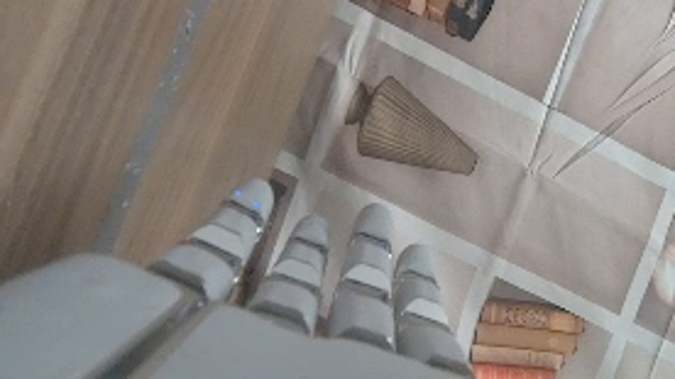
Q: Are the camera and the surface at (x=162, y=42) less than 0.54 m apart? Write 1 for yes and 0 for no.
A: 1
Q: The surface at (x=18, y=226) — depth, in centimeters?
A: Roughly 20.4 cm from the viewpoint.
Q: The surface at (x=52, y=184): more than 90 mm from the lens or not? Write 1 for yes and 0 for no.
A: 1
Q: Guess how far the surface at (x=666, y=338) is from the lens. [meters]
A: Estimated at 0.512 m.
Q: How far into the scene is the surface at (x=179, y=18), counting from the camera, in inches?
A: Its depth is about 10.0 in.
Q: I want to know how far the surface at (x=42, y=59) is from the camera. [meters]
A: I'd estimate 0.185 m.
